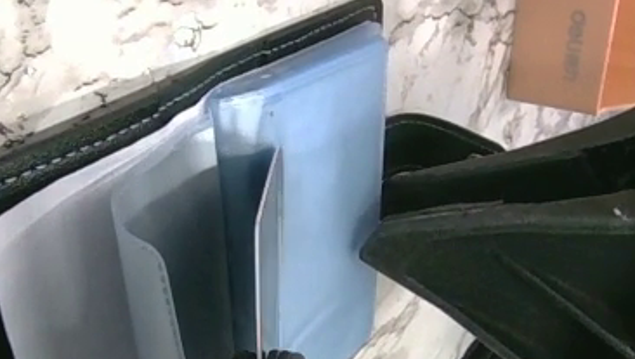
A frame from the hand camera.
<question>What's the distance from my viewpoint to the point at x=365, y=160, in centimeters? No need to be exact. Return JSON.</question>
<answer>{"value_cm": 20}</answer>
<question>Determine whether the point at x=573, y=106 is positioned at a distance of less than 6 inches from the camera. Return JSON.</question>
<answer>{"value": false}</answer>
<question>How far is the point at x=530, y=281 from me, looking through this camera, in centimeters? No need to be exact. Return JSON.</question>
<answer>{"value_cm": 20}</answer>
